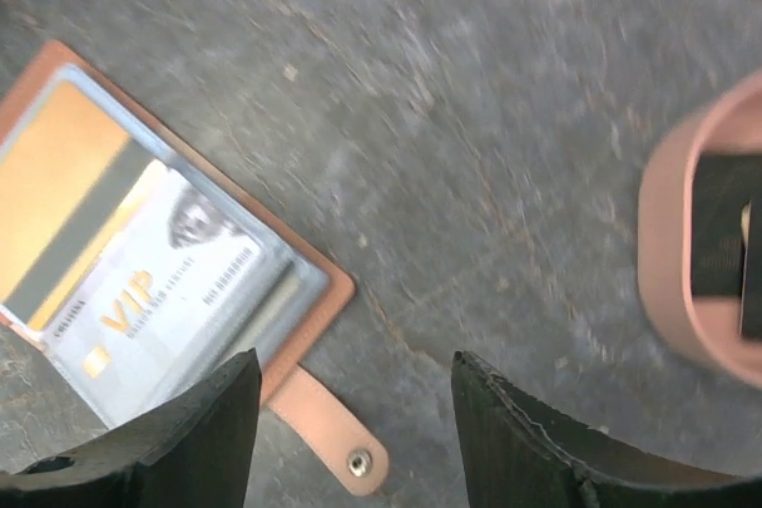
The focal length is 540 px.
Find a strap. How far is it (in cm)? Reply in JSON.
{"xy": [350, 450], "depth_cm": 22.2}
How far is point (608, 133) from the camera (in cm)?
21.0
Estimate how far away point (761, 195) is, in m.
0.201
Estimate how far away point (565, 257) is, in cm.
21.3
